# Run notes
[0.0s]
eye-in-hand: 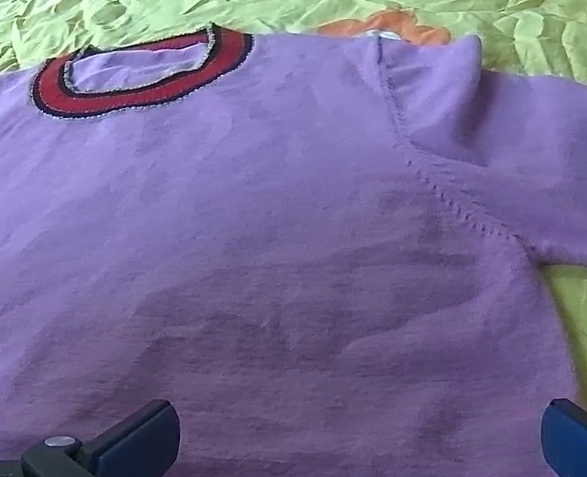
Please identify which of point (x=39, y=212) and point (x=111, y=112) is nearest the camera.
point (x=39, y=212)
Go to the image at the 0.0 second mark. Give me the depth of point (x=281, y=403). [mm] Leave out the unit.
180
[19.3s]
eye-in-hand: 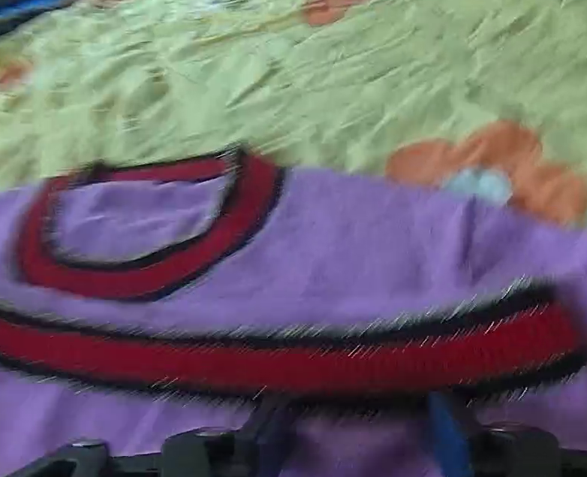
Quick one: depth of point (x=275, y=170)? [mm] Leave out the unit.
274
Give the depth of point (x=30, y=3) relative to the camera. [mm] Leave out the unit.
1106
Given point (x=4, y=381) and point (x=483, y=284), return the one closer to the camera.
point (x=483, y=284)
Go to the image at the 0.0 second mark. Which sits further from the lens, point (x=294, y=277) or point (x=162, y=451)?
point (x=294, y=277)
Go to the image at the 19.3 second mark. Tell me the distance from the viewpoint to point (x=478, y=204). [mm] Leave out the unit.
213
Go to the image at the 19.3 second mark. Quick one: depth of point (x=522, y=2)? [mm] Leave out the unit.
373
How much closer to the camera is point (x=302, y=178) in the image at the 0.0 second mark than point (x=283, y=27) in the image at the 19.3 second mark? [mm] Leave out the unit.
185
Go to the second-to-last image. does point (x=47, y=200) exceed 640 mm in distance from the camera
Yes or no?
No.
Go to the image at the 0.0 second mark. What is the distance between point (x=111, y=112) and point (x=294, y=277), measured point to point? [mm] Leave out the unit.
193
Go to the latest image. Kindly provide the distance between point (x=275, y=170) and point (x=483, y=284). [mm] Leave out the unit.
124
